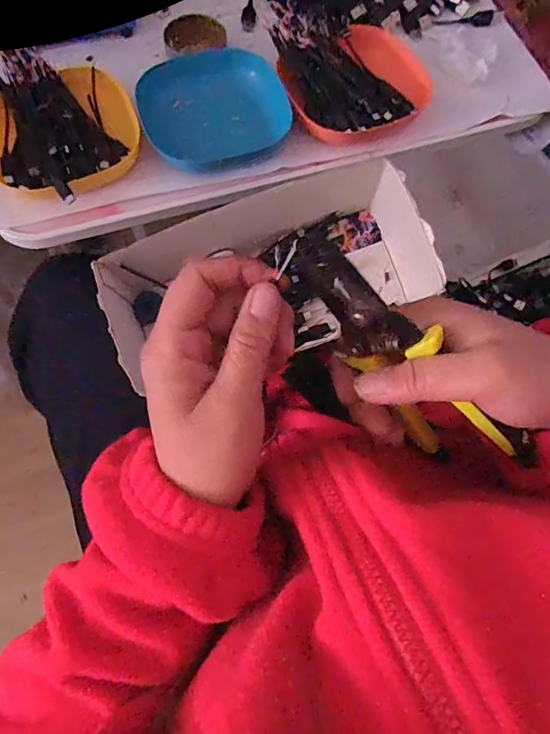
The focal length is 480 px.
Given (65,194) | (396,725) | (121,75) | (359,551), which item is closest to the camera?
(396,725)

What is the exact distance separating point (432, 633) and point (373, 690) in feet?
0.09

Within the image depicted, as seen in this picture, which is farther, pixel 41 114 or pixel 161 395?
pixel 41 114

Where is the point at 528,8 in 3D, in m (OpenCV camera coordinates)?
(0.496, -0.702, 0.931)

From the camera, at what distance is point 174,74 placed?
460mm

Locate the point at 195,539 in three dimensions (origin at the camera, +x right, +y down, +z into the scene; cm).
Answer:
(-3.6, 7.7, 21.3)

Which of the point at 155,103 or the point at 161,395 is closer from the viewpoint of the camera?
the point at 161,395

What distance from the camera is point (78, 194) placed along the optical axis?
0.42 metres

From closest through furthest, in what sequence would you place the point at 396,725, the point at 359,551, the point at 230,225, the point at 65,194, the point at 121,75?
the point at 396,725
the point at 359,551
the point at 65,194
the point at 230,225
the point at 121,75

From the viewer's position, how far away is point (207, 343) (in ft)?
0.74

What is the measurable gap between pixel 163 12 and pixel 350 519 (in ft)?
1.95

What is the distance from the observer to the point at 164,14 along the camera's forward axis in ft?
1.77

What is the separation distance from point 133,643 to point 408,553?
138 mm

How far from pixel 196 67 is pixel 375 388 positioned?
1.314 feet

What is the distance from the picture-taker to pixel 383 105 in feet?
1.50

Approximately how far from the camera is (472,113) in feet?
1.62

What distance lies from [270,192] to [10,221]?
236 mm

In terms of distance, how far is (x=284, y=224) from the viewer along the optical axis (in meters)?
0.47

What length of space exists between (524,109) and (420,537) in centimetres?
50.8

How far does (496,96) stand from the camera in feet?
1.65

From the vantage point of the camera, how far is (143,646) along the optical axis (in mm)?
228

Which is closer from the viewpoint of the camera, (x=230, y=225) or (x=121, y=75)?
(x=230, y=225)

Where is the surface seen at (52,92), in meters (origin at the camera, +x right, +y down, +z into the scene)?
(-0.211, -0.260, 0.451)
